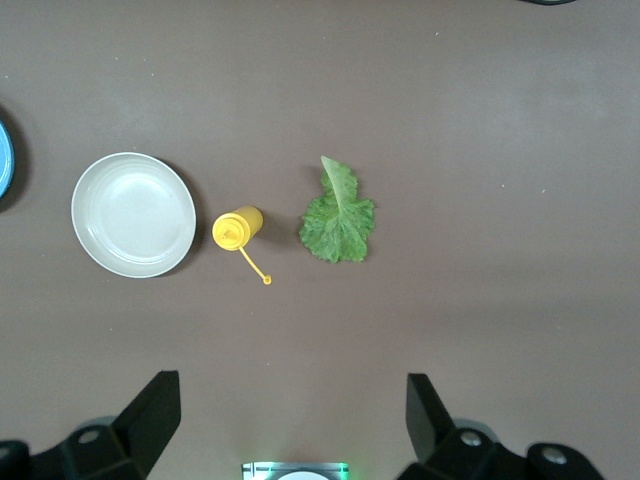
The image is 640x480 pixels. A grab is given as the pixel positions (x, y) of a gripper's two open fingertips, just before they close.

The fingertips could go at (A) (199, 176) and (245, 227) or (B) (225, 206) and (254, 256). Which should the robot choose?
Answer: B

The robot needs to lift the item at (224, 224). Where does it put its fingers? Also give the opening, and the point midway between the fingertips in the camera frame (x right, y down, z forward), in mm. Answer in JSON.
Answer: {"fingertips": [[217, 211], [254, 257]], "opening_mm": 77, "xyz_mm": [-114, -10, 509]}

